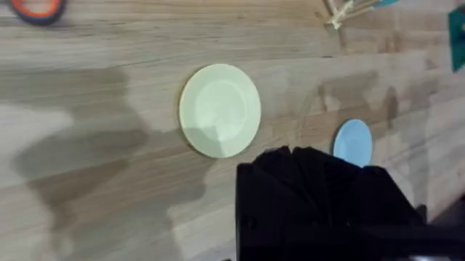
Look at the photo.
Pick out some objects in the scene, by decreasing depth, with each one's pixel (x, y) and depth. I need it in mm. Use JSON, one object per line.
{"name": "green object", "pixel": [460, 46], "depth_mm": 718}
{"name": "light blue plate", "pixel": [352, 143], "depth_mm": 481}
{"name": "pale yellow plate", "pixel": [220, 105], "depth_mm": 328}
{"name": "orange and black scissors", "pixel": [32, 18], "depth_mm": 220}

